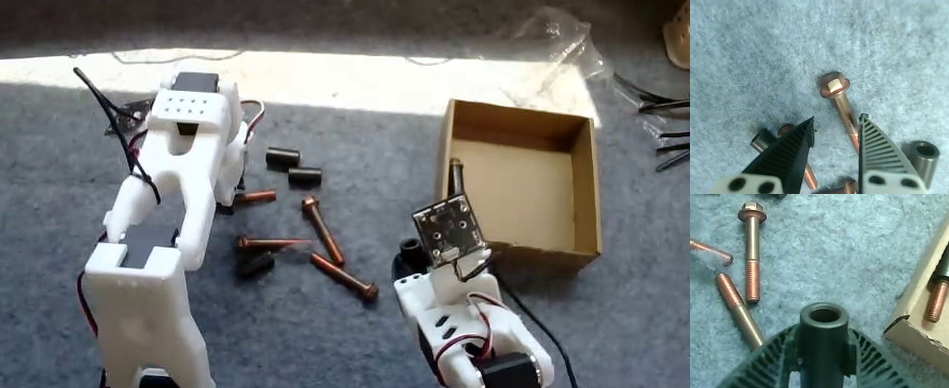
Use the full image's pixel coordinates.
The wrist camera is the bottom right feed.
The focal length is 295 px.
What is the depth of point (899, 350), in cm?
20.3
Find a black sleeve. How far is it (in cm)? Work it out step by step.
Pixel: (822, 351)
Edges: (797, 351), (849, 351)
Span in the image = 849 - 797 = 52 px
Actual span: about 2.0 cm
Distance = focal length * actual span / span in the image = 295 * 2.0 / 52 = 11.3 cm
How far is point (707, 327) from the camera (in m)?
0.196
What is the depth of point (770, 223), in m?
0.231
